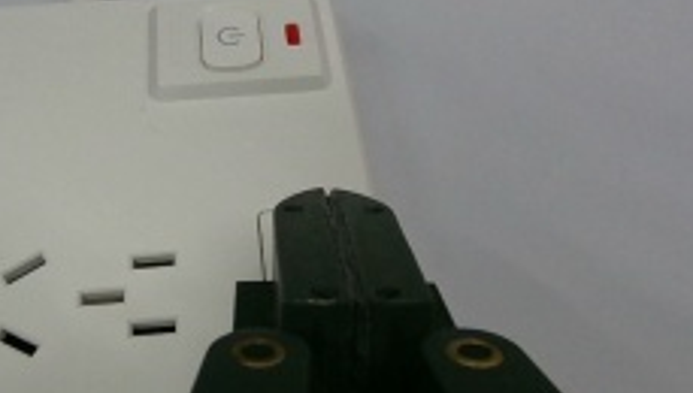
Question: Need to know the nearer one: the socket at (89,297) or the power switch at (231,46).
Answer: the socket

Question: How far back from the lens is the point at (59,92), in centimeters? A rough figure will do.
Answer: approximately 13 cm

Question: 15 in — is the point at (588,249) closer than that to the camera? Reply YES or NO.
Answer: YES

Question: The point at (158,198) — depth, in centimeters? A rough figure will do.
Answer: approximately 12 cm

